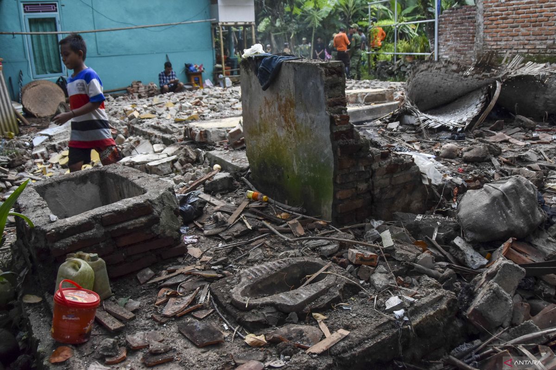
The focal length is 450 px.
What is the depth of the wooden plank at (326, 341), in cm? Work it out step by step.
Endpoints: (309, 353), (347, 330)
Real span ≈ 25.9 cm
Span in pixels = √((347 - 309)² + (353 - 330)²) = 44 px
Depth = focal length × real span / span in pixels = 450 × 25.9 / 44 = 264.9 cm
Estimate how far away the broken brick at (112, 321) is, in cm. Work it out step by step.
Endpoints: (96, 311), (122, 330)
Real span ≈ 20.4 cm
Span in pixels = √((122 - 96)² + (330 - 311)²) = 32 px
Depth = focal length × real span / span in pixels = 450 × 20.4 / 32 = 286.9 cm
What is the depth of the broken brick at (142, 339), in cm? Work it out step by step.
Endpoints: (126, 343), (162, 334)
Real span ≈ 22.3 cm
Span in pixels = √((162 - 126)² + (343 - 334)²) = 37 px
Depth = focal length × real span / span in pixels = 450 × 22.3 / 37 = 271.2 cm
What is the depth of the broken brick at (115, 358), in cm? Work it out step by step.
Endpoints: (104, 363), (126, 349)
Real span ≈ 14.8 cm
Span in pixels = √((126 - 104)² + (363 - 349)²) = 26 px
Depth = focal length × real span / span in pixels = 450 × 14.8 / 26 = 256.2 cm
